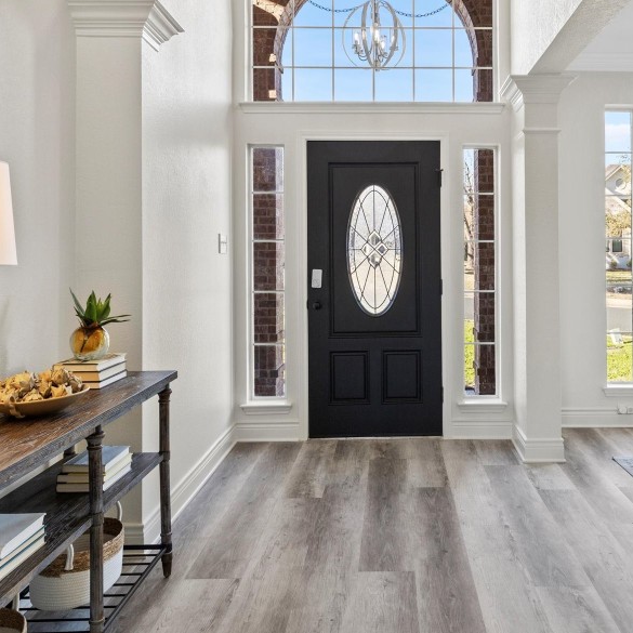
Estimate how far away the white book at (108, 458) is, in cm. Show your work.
Opposite edges: (60, 471), (129, 448)
Actual span ≈ 24.9 cm
Span in the image = √((129 - 60)² + (471 - 448)²) = 73 px
Focal length ≈ 660 px
Distance from the camera = focal length × actual span / span in the image = 660 × 24.9 / 73 = 225.1 cm
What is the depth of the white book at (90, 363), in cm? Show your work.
Opposite edges: (55, 364), (126, 355)
Actual span ≈ 25.4 cm
Span in the image = √((126 - 55)² + (364 - 355)²) = 72 px
Distance from the camera = focal length × actual span / span in the image = 660 × 25.4 / 72 = 232.8 cm
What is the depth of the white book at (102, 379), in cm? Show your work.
Opposite edges: (82, 381), (127, 370)
Actual span ≈ 16.4 cm
Span in the image = √((127 - 82)² + (381 - 370)²) = 46 px
Distance from the camera = focal length × actual span / span in the image = 660 × 16.4 / 46 = 235.3 cm
